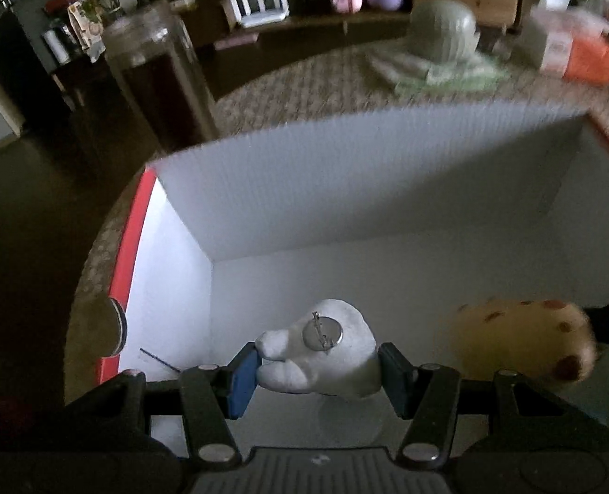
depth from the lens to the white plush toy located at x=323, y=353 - 141 millimeters
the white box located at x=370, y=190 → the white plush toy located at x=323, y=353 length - 111 millimeters
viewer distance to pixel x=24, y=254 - 1187 millimeters
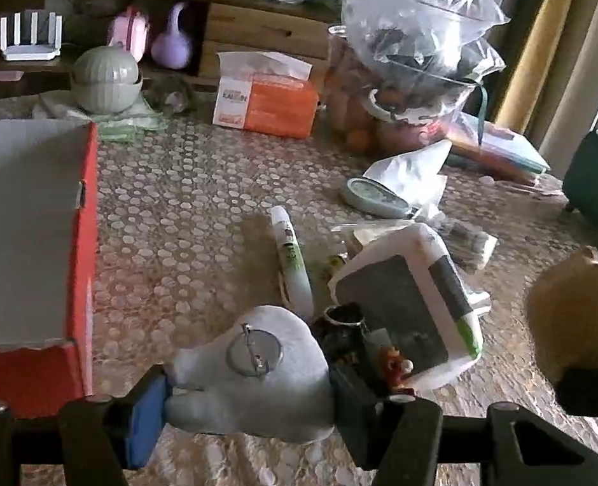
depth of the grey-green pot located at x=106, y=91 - 514 millimeters
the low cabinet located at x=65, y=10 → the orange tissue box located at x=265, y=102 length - 1563 millimeters
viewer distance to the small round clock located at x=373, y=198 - 518 millimeters
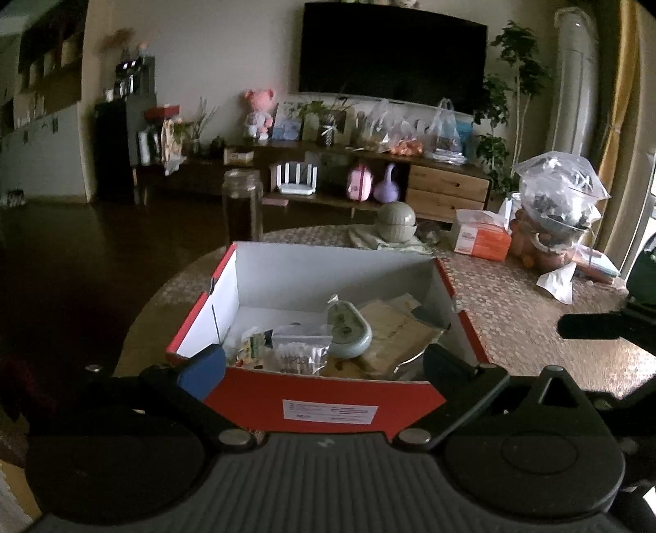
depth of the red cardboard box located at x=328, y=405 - 235 millimeters
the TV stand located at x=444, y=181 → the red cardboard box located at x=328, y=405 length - 1678 millimeters
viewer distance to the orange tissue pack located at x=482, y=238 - 611 millimeters
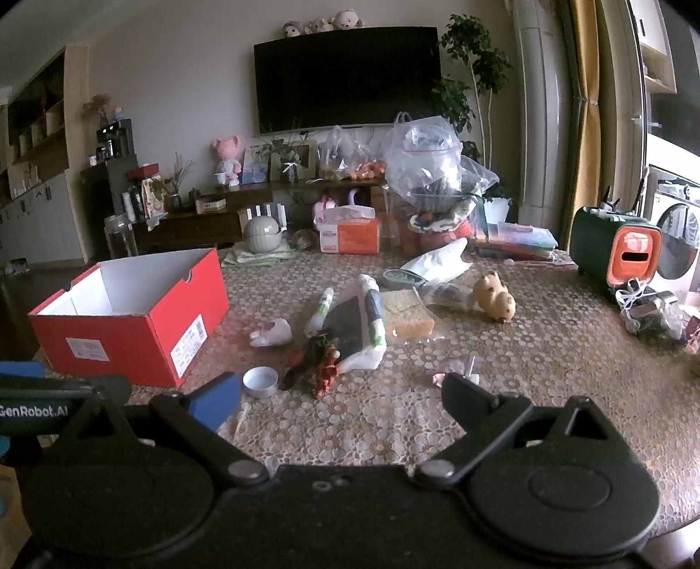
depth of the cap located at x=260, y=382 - 353 millimeters
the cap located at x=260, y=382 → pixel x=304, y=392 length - 53 millimeters
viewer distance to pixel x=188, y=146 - 2108 millimeters
